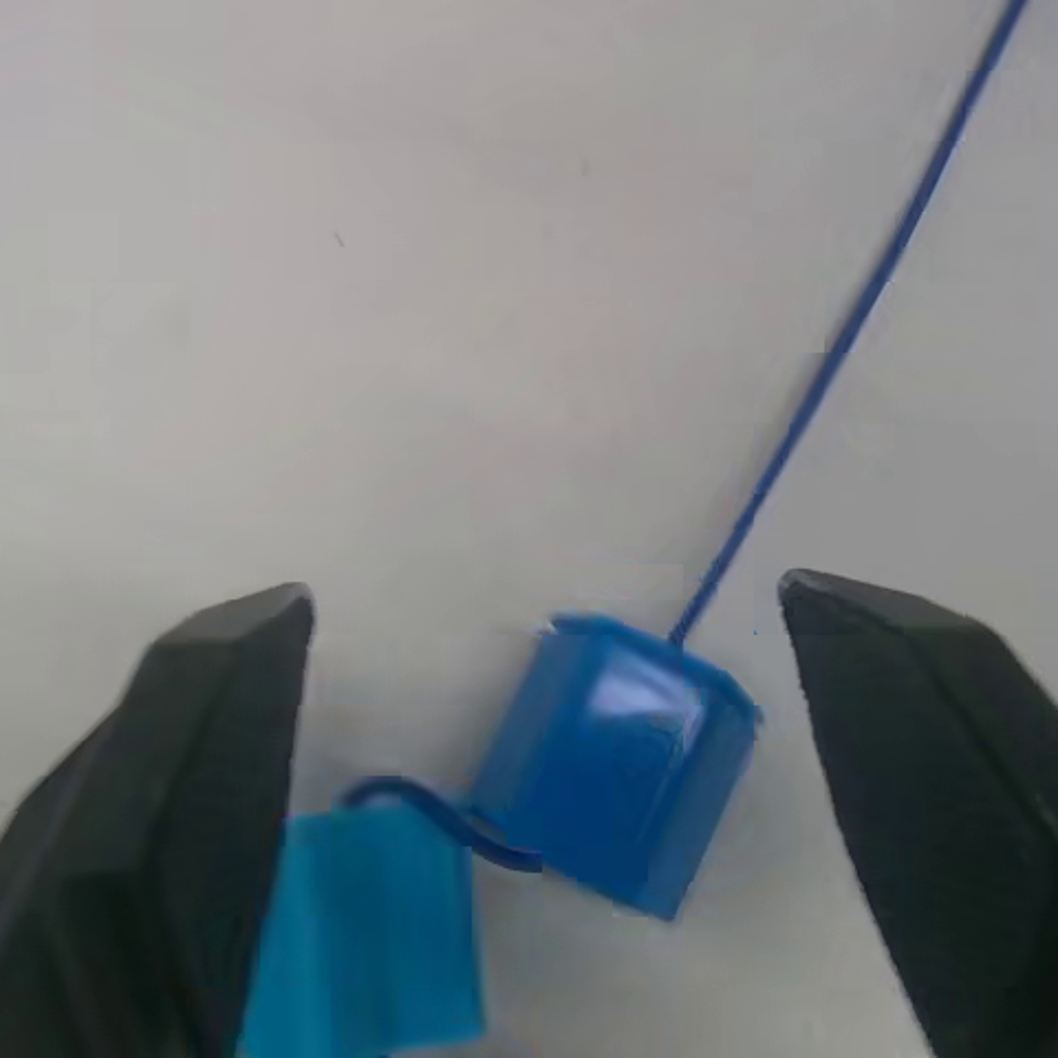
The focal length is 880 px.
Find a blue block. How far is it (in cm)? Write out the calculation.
Location: (616, 761)
Edges: (562, 873), (671, 644)
Apparent size = √((671 - 562)² + (873 - 644)²) = 254 px
Real size ≈ 3.0 cm
Depth = focal length · real size / apparent size = 880 · 3.0 / 254 = 10.4 cm
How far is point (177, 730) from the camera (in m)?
0.066
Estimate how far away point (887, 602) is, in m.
0.083
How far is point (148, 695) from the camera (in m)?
0.069
